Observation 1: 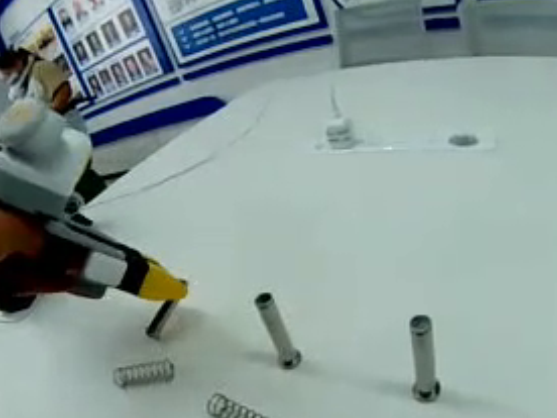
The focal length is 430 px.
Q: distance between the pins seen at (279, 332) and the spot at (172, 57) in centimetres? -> 298.1 centimetres
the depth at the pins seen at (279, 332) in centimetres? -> 26.3 centimetres
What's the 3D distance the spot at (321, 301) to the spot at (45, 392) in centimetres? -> 27.3 centimetres
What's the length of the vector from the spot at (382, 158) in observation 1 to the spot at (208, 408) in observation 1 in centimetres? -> 38.5 centimetres
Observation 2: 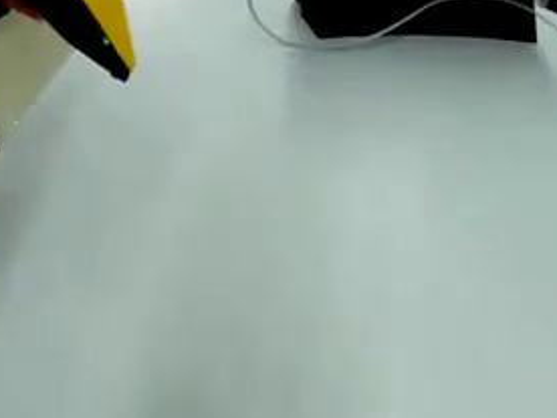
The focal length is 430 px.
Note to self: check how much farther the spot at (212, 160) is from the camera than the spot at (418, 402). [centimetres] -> 7.6 centimetres
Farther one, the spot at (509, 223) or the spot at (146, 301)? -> the spot at (509, 223)
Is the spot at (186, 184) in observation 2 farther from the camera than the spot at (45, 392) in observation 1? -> no
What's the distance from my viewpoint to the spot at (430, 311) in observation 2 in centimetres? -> 17.6 centimetres
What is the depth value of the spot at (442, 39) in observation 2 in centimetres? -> 32.2 centimetres
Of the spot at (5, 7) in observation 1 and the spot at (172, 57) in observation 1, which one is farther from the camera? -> the spot at (5, 7) in observation 1
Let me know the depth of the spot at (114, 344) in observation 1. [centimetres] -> 36.5 centimetres
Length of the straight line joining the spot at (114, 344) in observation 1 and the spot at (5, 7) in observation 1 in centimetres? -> 467.8 centimetres
